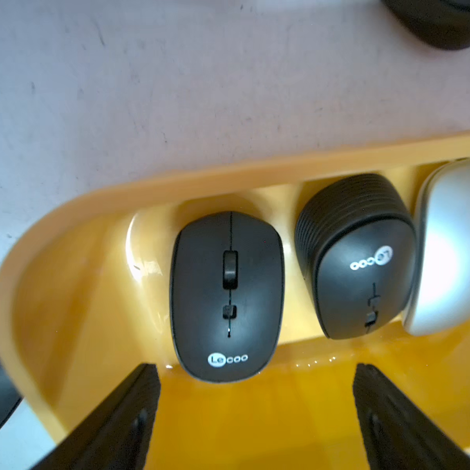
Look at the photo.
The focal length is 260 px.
From end to end, how long is the black mouse @ (226, 297)? Roughly is fine.
Answer:
Approximately 9 centimeters.
Could you tell me the width of the black mouse @ (226, 297)? Roughly is fine.
Answer:
Approximately 6 centimeters.
What's the z-distance of the black mouse @ (226, 297) from the camera? Roughly is fine.
Answer:
Approximately 13 centimeters.
